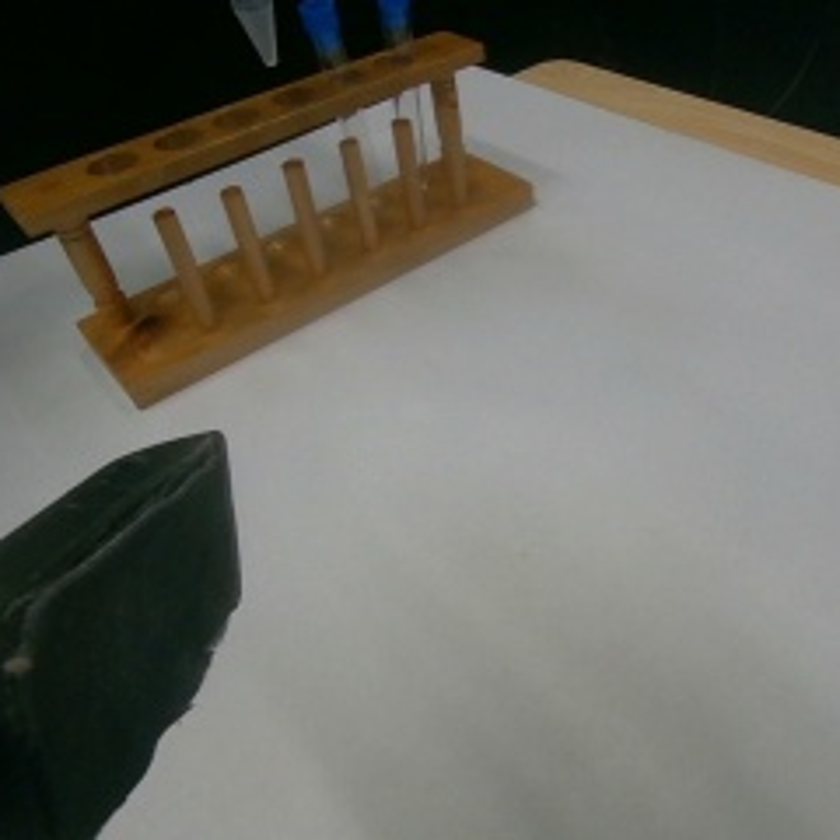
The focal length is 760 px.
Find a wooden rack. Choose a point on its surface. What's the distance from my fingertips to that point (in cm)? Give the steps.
Where the fingertips would meet: pixel (587, 464), depth ≈ 11.2 cm
Wooden rack: pixel (166, 334), depth ≈ 35.4 cm
Forward = object depth - fingertip depth = 35.4 - 11.2 = 24.2 cm
Right of the fingertips ≈ -17.7 cm
Down from the fingertips ≈ -4.6 cm
Distance = √(forward² + right² + down²) = √(24.2² + (-17.7)² + (-4.6)²) = 30.3 cm
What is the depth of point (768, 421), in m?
0.31
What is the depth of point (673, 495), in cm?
28.3
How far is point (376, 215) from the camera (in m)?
0.42
